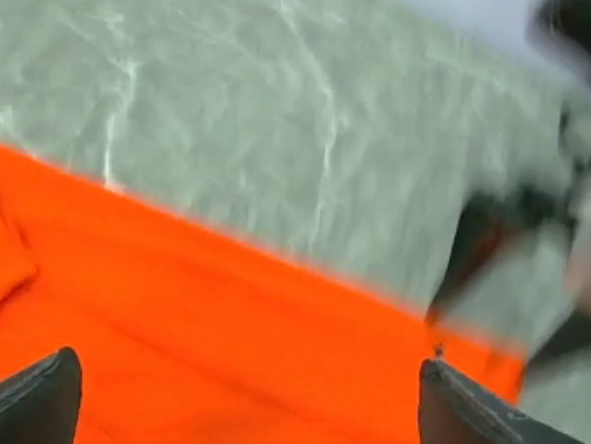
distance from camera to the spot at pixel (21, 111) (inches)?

About 22.5 inches.

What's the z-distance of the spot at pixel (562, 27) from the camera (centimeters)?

About 32.5 centimeters.

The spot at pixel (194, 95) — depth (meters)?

About 0.615 meters.

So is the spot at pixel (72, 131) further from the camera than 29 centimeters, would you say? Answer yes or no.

Yes.

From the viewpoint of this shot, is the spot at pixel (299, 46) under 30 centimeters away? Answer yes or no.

No.

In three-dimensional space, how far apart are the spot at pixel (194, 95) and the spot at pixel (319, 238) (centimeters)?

About 17.9 centimeters.

